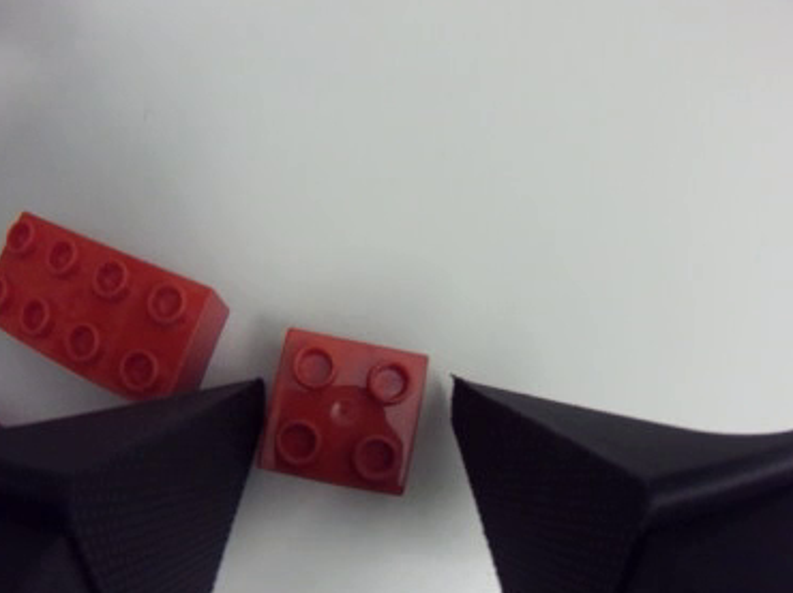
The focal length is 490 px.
Input: What's the camera's distance to the small red square brick at (346, 407) (cm)?
Output: 10.2 cm
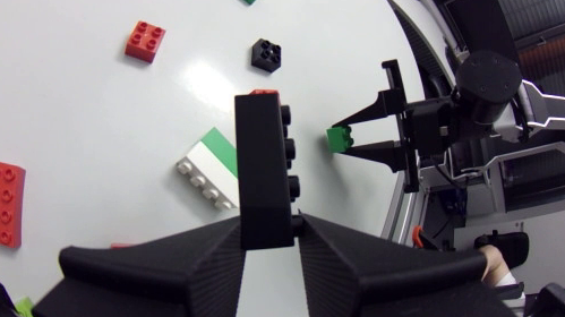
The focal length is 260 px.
Input: What's the camera's distance to the black brick at (264, 160) (cm)?
Output: 11.2 cm
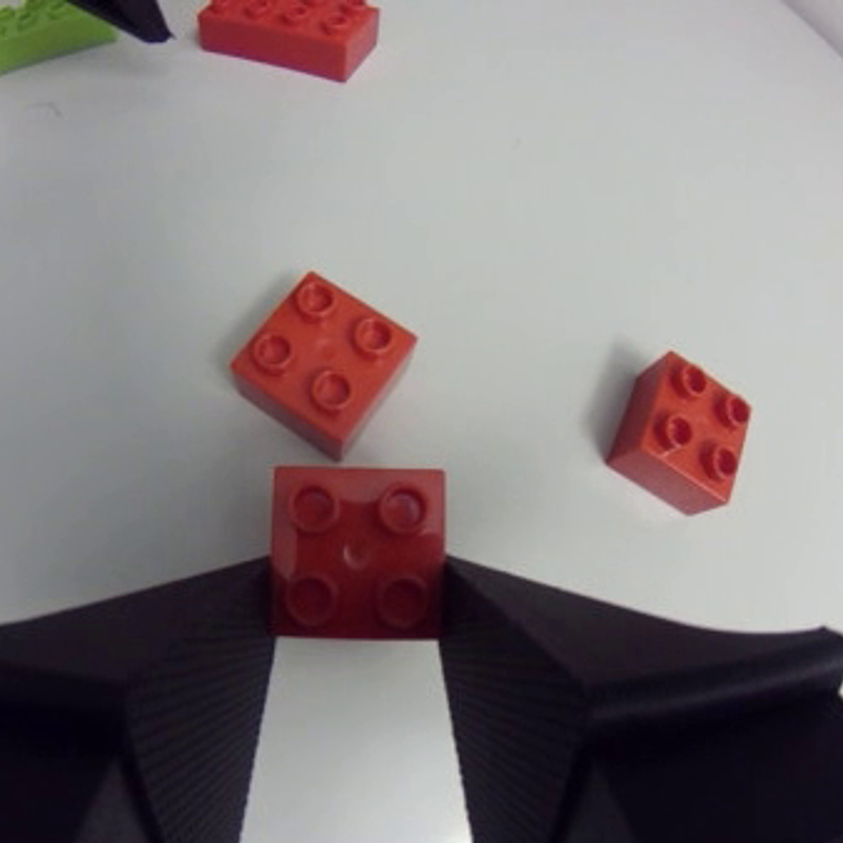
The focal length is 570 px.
Input: What's the camera's distance to the small square red brick at (357, 549) (cm)?
Output: 10.2 cm
